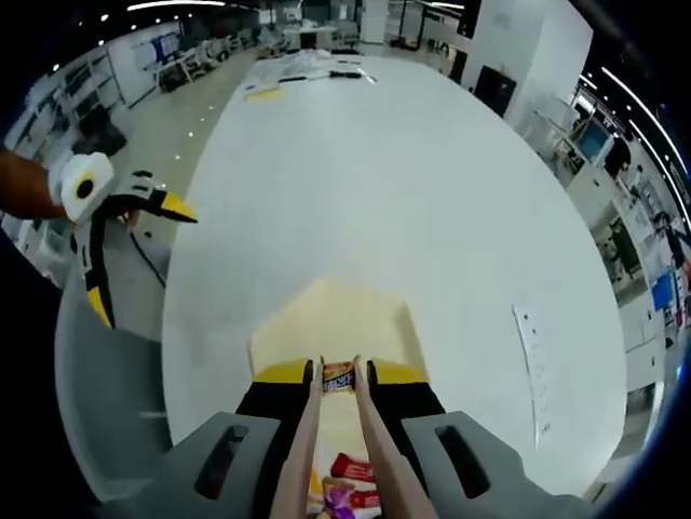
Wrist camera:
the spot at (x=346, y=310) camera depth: 30 centimeters
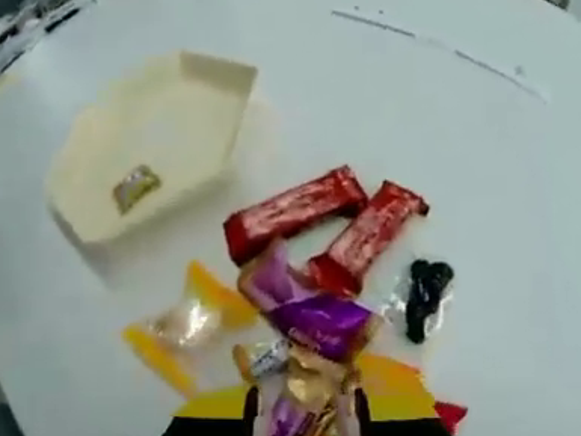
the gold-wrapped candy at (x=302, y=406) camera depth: 14 centimeters
